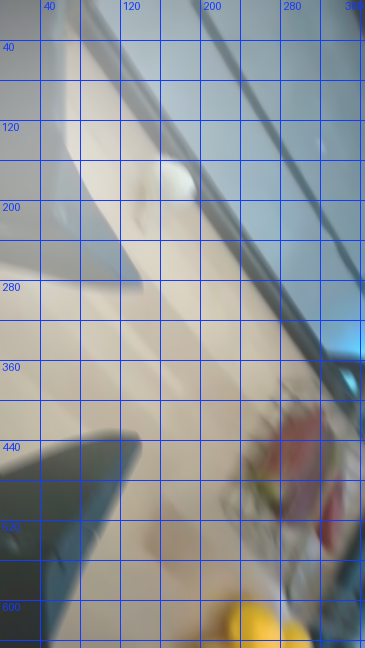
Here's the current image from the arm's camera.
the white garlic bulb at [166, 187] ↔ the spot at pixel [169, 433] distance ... 23.7 centimeters
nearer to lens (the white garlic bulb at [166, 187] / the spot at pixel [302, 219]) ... the white garlic bulb at [166, 187]
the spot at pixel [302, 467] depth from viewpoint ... 37.8 centimeters
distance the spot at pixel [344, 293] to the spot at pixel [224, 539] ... 161.2 centimeters
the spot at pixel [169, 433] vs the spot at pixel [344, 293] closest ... the spot at pixel [169, 433]
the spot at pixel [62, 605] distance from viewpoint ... 6.1 centimeters
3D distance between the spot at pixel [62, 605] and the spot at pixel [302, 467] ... 37.2 centimeters
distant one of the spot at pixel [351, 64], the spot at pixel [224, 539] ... the spot at pixel [351, 64]
